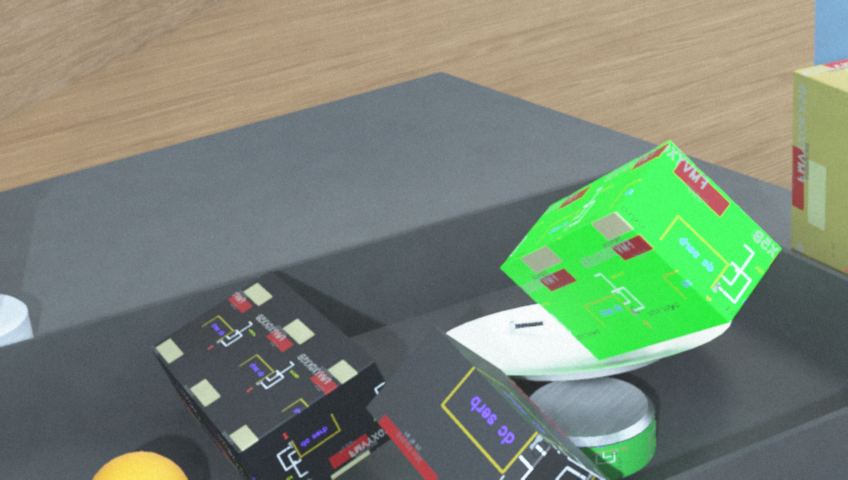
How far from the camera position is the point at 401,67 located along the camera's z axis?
13.522ft

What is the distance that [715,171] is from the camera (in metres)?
1.351

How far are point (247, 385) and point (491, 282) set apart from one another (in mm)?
299

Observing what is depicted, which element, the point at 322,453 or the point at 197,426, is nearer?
the point at 322,453

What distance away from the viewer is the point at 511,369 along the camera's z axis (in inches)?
37.48

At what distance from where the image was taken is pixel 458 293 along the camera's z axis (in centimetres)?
112.4

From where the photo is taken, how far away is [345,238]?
1.281 metres

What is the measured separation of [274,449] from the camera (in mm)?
851

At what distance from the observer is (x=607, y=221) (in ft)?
2.615

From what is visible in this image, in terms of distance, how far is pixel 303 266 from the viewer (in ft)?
3.443

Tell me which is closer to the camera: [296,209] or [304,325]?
[304,325]

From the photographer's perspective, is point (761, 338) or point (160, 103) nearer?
point (761, 338)

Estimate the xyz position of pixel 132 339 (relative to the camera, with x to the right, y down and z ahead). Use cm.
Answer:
(-20.8, 7.1, 100.2)

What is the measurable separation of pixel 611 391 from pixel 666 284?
4.83 inches

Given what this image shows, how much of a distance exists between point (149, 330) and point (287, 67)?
129.41 inches

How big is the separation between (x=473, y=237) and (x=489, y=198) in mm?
229

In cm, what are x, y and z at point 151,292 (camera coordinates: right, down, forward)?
(-23.4, 4.5, 120.9)
